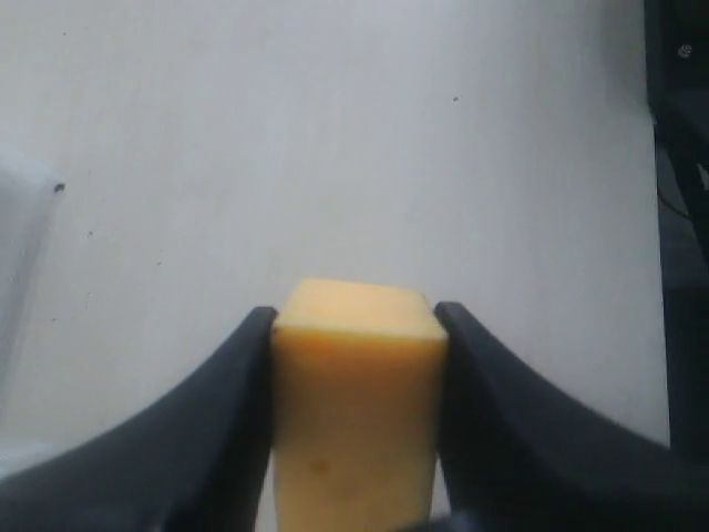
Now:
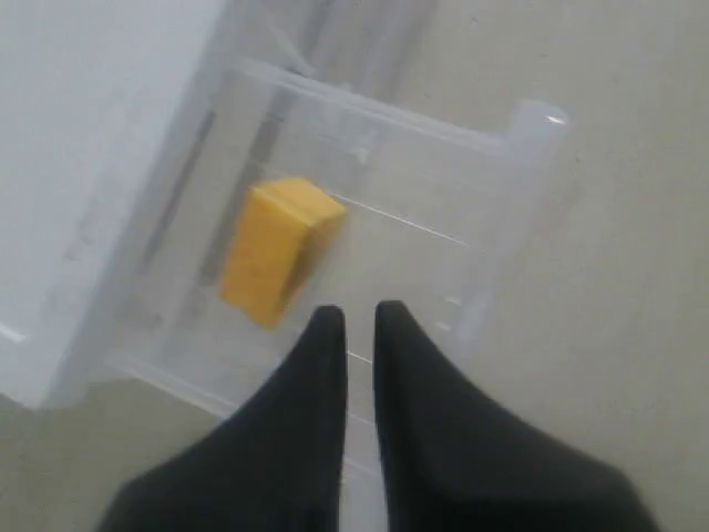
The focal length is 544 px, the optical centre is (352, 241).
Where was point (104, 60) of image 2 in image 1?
out of view
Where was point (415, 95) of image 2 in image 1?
[53, 318]
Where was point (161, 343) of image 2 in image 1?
out of view
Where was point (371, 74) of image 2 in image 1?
out of view
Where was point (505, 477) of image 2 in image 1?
on the gripper
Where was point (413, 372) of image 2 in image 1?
on the gripper
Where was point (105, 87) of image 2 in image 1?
out of view
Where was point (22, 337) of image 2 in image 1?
out of view
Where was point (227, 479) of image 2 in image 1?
on the gripper
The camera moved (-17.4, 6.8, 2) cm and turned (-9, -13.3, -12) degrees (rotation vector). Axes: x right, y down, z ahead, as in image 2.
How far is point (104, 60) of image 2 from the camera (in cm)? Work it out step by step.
Match in image 1: out of view, so can't triangulate
Depth by eye: about 22.5 cm
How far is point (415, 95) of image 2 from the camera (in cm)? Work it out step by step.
Match in image 1: (53, 318)
Lens distortion: small
With the camera's turn undone = (53, 318) rotated by (9, 13.3, 12) degrees = (201, 184)
Parallax in x = 201 - 415 = -214 px
Pixels from centre = 201 - 352 = -151 px
Depth = (focal length * move right - pixels from centre * move ahead) / parallax = (544 * (-17.4) - (-151) * 2) / (-214) = (-9465.6 - (-302)) / (-214) = -9163.6 / (-214) = 42.8 cm
